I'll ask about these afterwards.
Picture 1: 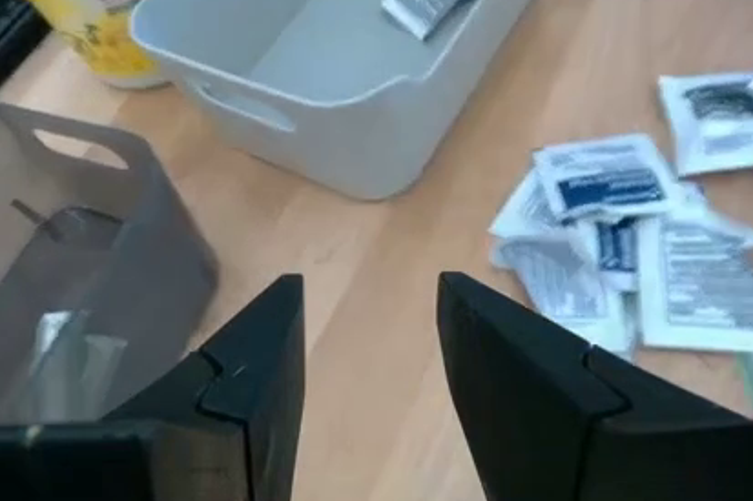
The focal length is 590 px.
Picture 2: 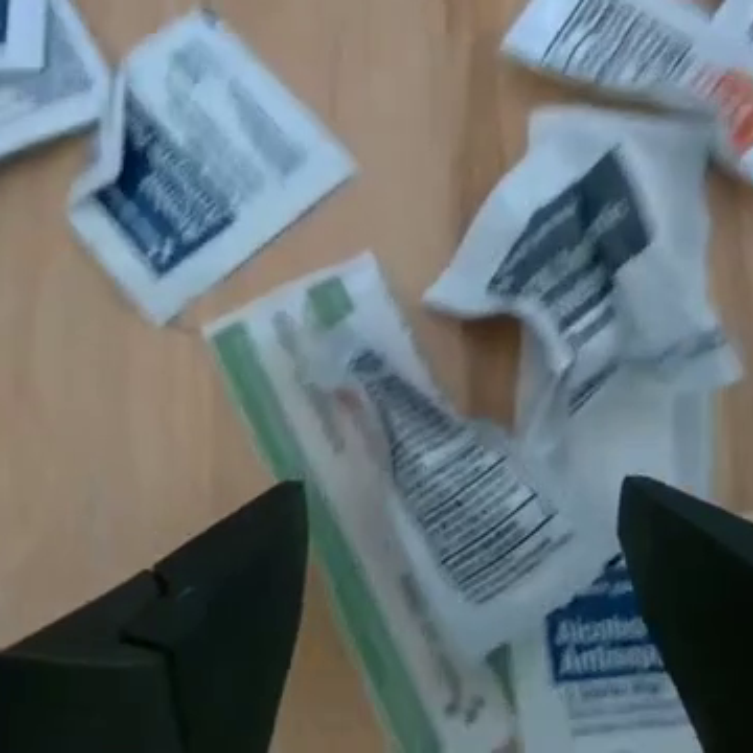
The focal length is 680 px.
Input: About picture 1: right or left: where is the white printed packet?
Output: Right
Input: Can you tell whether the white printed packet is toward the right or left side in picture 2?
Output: Left
